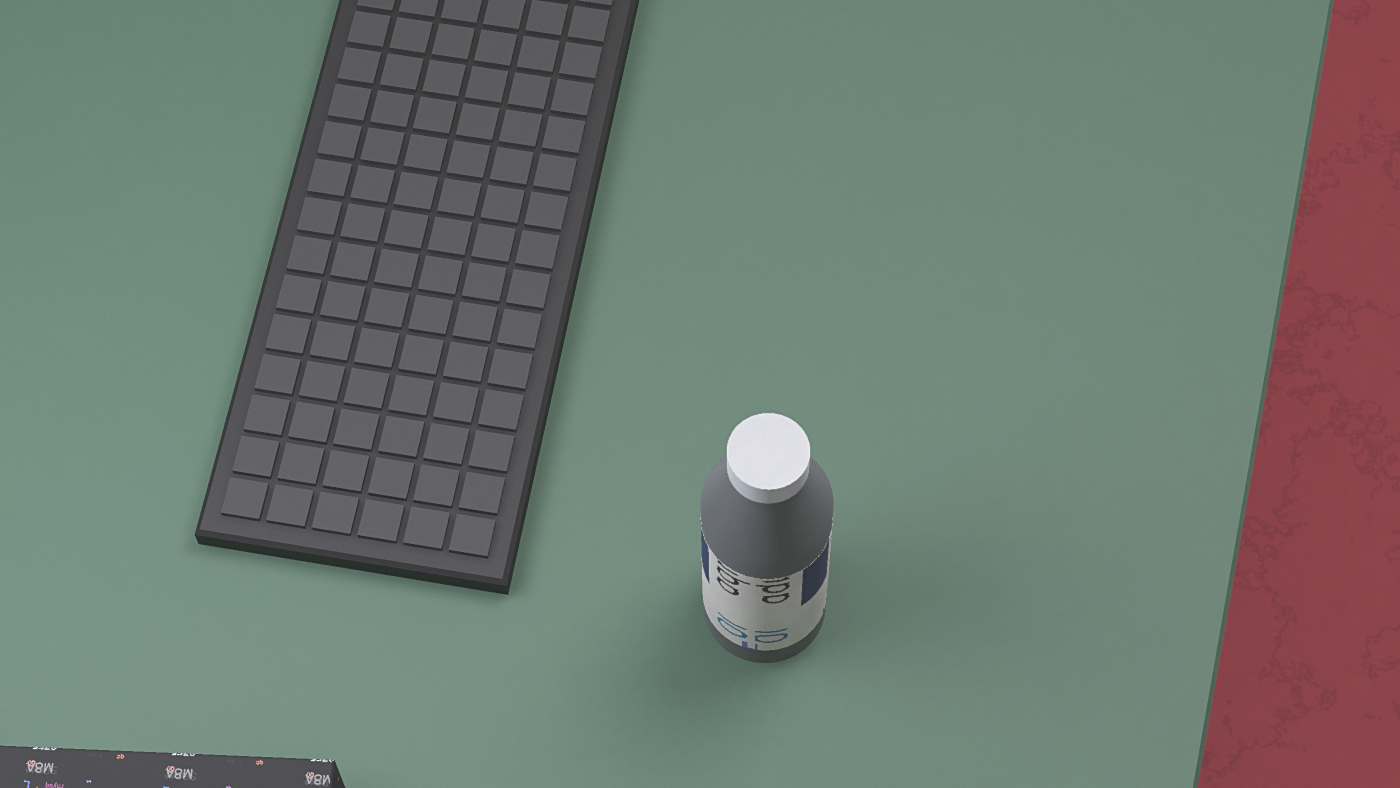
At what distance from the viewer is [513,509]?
1.211 m

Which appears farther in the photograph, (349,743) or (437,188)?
(437,188)

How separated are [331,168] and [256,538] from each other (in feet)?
0.565

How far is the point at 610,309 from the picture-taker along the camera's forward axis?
4.152 feet

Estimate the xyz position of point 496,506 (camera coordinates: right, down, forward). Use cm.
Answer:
(-8.3, 4.6, 120.9)

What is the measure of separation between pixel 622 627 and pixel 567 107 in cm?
23.6

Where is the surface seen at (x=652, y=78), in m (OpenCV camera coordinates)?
(-0.021, -0.140, 1.314)

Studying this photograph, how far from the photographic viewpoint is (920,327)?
1260 mm

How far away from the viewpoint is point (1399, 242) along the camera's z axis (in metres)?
2.319

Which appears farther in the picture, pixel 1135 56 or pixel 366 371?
pixel 1135 56

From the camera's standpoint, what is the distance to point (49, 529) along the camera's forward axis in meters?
1.225

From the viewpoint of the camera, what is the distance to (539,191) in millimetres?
1274

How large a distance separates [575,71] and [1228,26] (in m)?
0.292

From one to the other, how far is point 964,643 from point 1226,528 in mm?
120

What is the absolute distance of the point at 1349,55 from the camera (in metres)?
2.391

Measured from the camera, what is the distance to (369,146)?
4.203ft

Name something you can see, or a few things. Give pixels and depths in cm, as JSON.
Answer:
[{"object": "bottle", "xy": [766, 542], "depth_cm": 109.2}]
